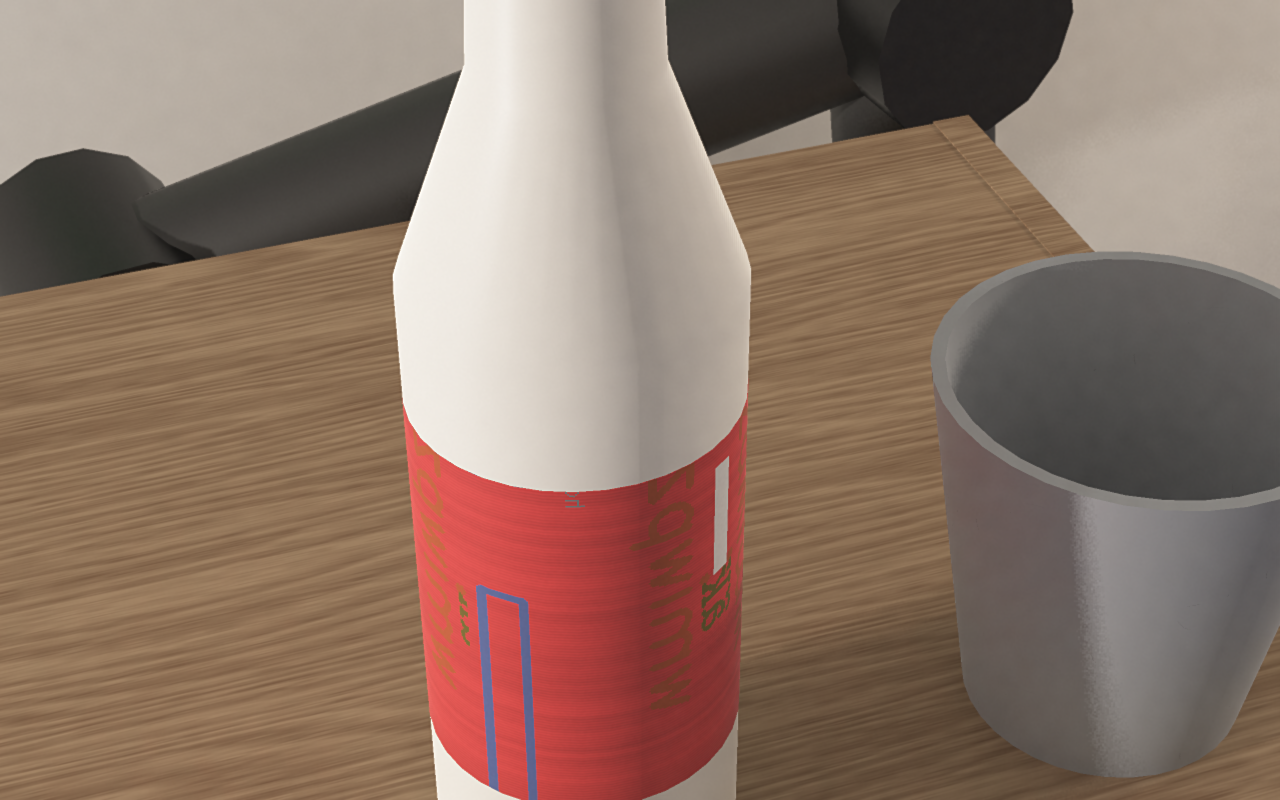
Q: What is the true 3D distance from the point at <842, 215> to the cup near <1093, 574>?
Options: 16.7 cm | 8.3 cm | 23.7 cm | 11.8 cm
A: 23.7 cm
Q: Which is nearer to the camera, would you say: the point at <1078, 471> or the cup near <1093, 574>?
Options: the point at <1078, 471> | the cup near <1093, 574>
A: the cup near <1093, 574>
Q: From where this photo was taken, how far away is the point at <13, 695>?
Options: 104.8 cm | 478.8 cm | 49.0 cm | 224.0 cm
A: 49.0 cm
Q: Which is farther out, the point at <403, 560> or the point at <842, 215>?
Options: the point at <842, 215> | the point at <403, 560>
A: the point at <842, 215>
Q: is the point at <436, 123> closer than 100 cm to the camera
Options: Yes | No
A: Yes
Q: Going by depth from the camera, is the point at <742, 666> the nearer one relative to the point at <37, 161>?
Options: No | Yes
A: Yes
